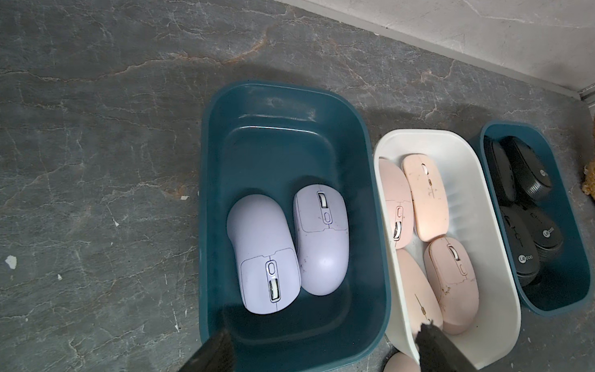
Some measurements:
What depth does the camera see the surface at column 104, row 35 at? 31.5 centimeters
What depth does the camera see the surface at column 319, row 48 at? 39.1 centimeters
What depth does the camera see the surface at column 159, row 110 at? 30.8 centimeters
What depth does the camera see the surface at column 28, row 146 at? 27.0 centimeters
What depth does the camera see the surface at column 446, row 22 at? 45.5 centimeters
